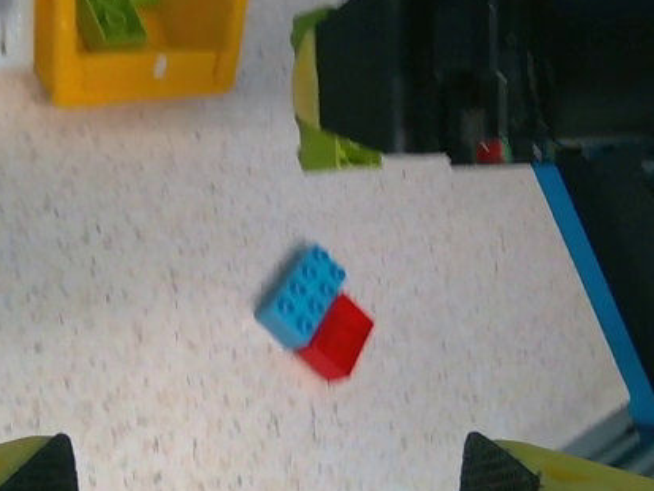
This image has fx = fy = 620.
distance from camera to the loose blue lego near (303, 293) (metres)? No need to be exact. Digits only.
0.38
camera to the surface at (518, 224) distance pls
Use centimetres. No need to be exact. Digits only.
60
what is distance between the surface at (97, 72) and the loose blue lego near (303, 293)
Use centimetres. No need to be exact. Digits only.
17
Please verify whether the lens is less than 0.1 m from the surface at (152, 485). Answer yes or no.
no
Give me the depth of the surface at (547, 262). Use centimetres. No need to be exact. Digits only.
61
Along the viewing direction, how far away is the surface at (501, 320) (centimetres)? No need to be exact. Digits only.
53
